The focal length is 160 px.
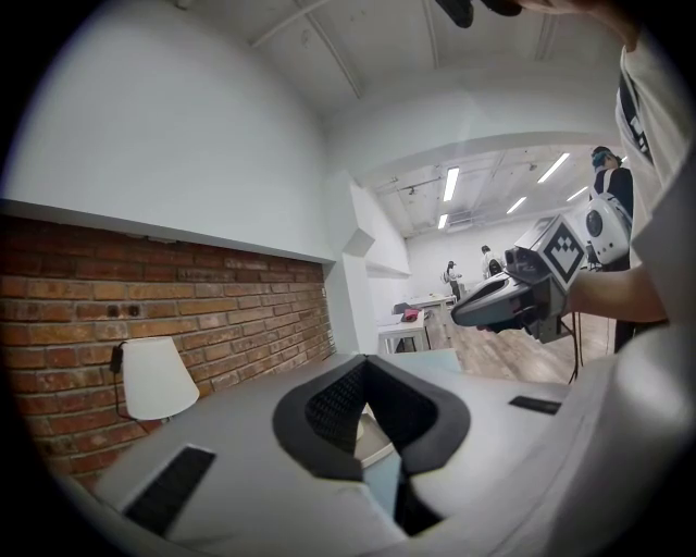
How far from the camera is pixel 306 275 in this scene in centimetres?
99.4

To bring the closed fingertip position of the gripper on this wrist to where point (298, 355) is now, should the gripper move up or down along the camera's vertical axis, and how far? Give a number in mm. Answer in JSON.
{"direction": "down", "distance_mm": 375}

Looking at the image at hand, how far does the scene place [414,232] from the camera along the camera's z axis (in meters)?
4.756

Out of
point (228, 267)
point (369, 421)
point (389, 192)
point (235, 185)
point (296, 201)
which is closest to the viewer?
point (369, 421)

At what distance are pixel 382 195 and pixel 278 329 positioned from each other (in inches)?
117.25

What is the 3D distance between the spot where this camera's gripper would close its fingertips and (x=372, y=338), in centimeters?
121.5

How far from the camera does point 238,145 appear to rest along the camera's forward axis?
49.0 cm

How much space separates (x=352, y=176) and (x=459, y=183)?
2906mm

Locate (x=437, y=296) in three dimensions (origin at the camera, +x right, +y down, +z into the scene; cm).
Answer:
(162.1, 42.0, 305.6)

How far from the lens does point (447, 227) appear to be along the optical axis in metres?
4.509

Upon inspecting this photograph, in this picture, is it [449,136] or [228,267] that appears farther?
[449,136]

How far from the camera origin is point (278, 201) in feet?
2.298

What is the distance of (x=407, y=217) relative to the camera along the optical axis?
13.818 feet

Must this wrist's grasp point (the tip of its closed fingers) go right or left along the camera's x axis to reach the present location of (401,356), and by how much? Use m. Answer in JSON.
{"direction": "right", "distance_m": 0.243}

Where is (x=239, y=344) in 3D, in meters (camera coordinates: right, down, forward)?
(-0.459, 0.273, 0.540)

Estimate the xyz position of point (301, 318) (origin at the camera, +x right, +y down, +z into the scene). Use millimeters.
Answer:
(-309, 244, 890)

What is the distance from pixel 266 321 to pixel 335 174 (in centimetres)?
109.9

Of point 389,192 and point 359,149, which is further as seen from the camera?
point 389,192

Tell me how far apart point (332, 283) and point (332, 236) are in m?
0.325

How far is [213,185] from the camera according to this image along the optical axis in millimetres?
410

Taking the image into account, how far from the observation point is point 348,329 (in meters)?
1.067

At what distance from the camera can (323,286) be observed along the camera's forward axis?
1135mm

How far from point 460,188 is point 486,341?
3092mm

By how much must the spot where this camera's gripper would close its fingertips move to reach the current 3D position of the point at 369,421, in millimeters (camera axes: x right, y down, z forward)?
(29, 370, 271)

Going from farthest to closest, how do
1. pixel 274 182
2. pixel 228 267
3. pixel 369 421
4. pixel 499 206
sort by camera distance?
pixel 499 206 > pixel 274 182 > pixel 228 267 > pixel 369 421

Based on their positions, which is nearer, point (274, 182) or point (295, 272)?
point (274, 182)

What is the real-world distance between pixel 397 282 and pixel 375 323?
2361 millimetres
